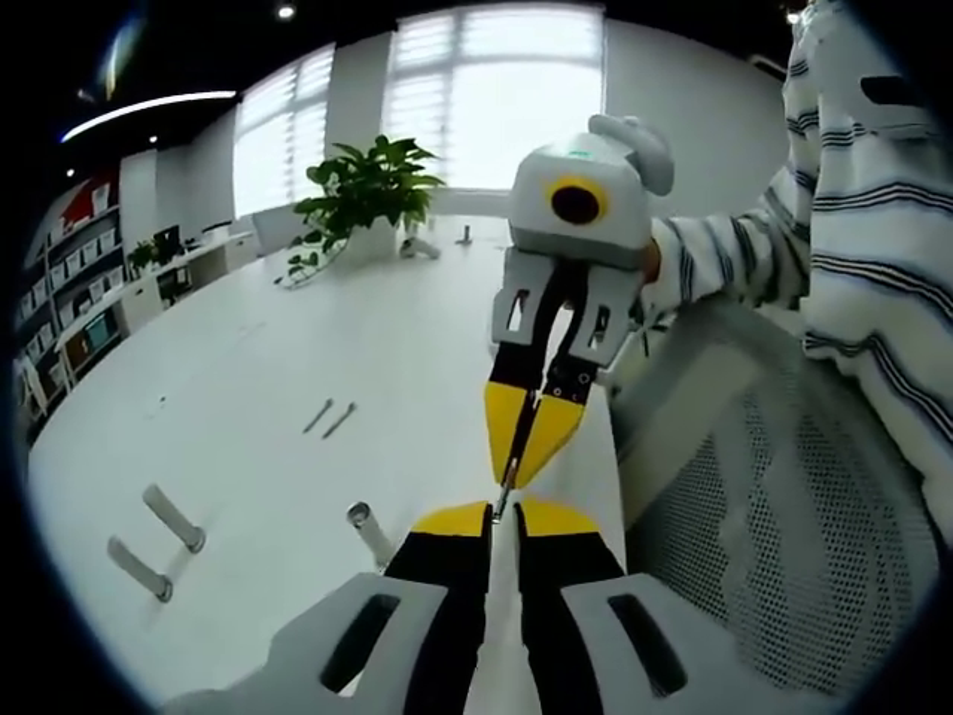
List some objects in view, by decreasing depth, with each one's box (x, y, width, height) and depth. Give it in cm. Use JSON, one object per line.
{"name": "green potted plant", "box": [289, 136, 155, 143], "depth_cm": 68.6}
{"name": "grey cylindrical tube", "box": [347, 502, 48, 67], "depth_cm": 13.9}

